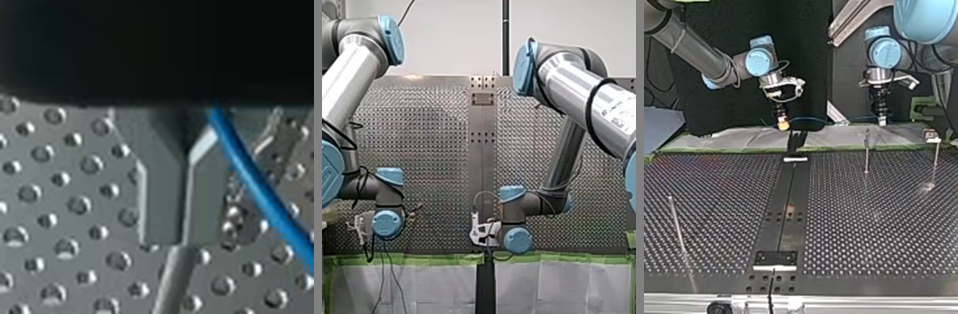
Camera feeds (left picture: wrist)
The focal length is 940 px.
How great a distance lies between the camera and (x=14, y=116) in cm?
38.5

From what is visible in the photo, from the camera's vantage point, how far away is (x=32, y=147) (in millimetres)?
378

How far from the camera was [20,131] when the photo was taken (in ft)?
1.268

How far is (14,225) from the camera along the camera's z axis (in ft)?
1.170

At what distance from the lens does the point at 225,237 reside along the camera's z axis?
1.189ft

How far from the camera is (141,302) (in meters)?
0.344
